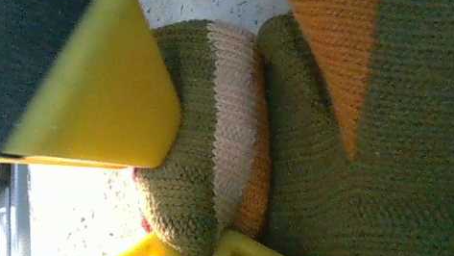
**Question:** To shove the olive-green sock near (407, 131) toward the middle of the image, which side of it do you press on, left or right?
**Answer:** right

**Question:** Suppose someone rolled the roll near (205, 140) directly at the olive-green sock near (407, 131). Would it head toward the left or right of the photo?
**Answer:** right

